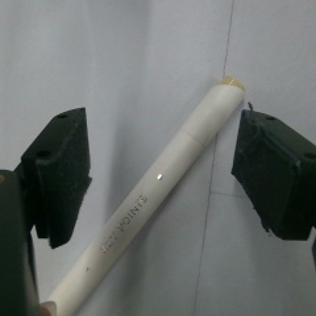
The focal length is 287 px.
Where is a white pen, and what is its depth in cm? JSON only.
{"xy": [161, 191], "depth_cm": 11.3}
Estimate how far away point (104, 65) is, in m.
0.128
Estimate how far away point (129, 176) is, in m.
0.125
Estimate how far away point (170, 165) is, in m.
0.112
